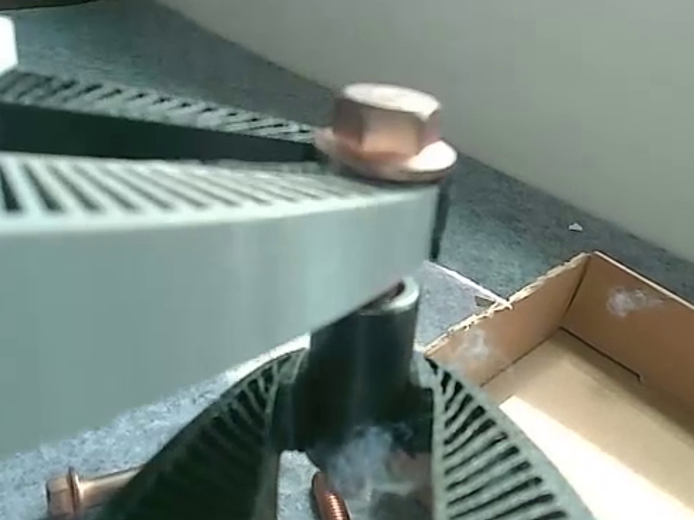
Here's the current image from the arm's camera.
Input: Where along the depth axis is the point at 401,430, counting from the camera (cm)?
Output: Around 11.0 cm
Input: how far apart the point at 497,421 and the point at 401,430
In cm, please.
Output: Around 1.8 cm
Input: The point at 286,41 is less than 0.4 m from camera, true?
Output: No
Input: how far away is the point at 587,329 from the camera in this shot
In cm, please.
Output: Around 33.8 cm
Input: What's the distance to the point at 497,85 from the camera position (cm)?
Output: Around 48.9 cm
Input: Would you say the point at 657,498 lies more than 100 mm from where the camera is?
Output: Yes
